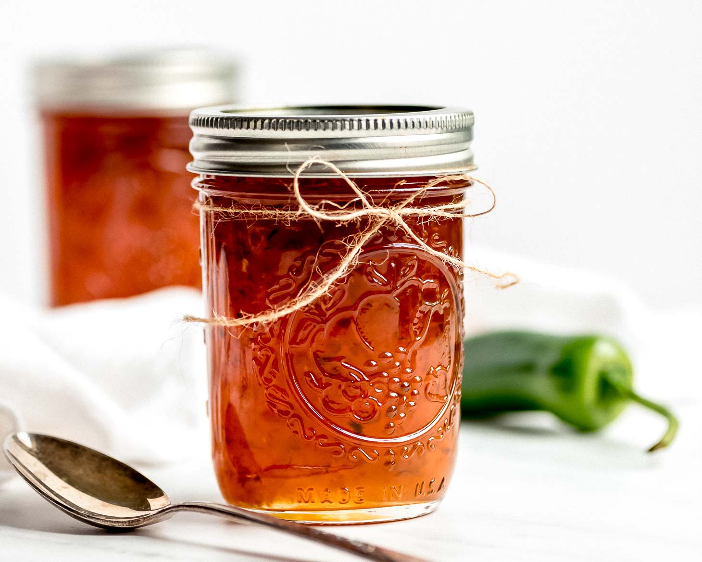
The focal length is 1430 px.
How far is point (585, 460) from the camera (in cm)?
41.4
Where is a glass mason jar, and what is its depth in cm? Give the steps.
Location: (349, 345)
Endpoints: (323, 109), (340, 522)
Size in the image = √((340 - 323)² + (522 - 109)²) = 413 px
Real size ≈ 9.8 cm
Depth = focal length × real size / size in the image = 1430 × 9.8 / 413 = 33.9 cm
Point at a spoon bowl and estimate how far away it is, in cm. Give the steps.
Location: (87, 482)
Endpoints: (4, 445), (169, 517)
Size in the image = √((169 - 4)² + (517 - 445)²) = 180 px
Real size ≈ 4.5 cm
Depth = focal length × real size / size in the image = 1430 × 4.5 / 180 = 35.8 cm
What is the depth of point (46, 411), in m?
0.406
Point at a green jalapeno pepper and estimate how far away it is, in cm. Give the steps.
Location: (553, 380)
Endpoints: (465, 365), (675, 418)
Size in the image = √((675 - 465)² + (418 - 365)²) = 217 px
Real size ≈ 6.8 cm
Depth = focal length × real size / size in the image = 1430 × 6.8 / 217 = 44.8 cm
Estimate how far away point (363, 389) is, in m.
0.338
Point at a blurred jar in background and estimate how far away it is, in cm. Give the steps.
Location: (123, 169)
Endpoints: (104, 298), (142, 53)
Size in the image = √((142 - 104)² + (298 - 53)²) = 248 px
Real size ≈ 9.2 cm
Depth = focal length × real size / size in the image = 1430 × 9.2 / 248 = 53.0 cm
